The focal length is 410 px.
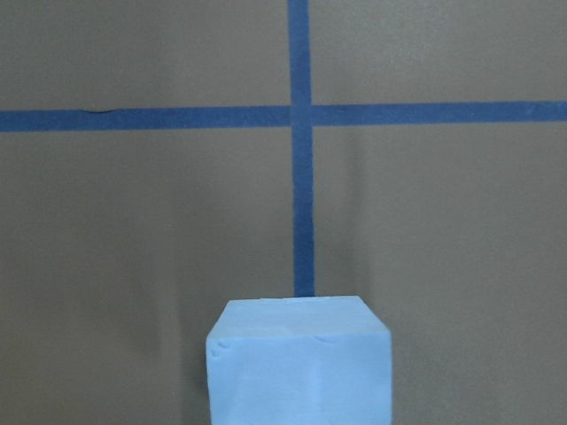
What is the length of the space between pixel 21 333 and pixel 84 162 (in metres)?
0.085

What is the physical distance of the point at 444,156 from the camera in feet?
0.634

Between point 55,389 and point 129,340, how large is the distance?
0.042 meters

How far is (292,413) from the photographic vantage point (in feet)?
0.437

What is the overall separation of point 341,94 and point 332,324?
0.106m

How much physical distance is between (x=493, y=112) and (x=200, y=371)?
7.22 inches

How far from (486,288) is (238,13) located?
0.173m

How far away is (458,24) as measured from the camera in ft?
0.628

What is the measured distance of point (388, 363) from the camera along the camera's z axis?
0.441 feet

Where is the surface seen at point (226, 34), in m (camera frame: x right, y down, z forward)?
(-0.026, -0.083, 0.190)

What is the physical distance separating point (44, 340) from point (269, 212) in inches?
4.76

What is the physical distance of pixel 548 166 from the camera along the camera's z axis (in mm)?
194

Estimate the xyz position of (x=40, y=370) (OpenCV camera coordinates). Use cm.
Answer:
(-11.4, 7.3, 19.2)

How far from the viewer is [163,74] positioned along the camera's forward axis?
190 mm

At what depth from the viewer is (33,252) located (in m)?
0.190

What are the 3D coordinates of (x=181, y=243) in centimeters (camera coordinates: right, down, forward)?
(-4.8, 1.3, 19.2)

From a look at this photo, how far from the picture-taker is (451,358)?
0.641 feet

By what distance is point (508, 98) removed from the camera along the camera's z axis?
19.3cm
